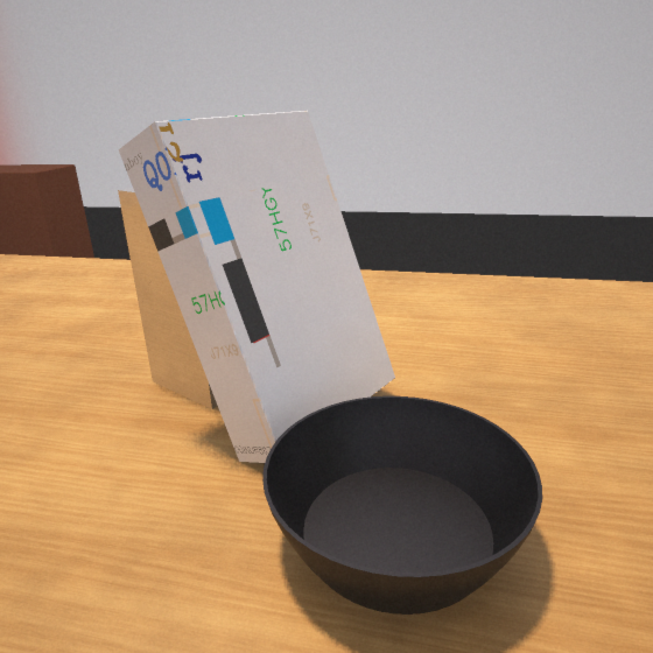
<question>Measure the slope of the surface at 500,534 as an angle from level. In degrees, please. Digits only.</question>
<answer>62</answer>
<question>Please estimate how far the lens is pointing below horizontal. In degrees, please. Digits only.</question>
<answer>23</answer>
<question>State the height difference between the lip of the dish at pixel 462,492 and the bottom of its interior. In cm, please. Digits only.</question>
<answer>3</answer>
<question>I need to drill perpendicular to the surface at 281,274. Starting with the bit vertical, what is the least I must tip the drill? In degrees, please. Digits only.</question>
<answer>68</answer>
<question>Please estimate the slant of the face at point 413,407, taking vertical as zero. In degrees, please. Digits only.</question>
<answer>14</answer>
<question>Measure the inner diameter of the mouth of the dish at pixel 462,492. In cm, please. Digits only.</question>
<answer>10</answer>
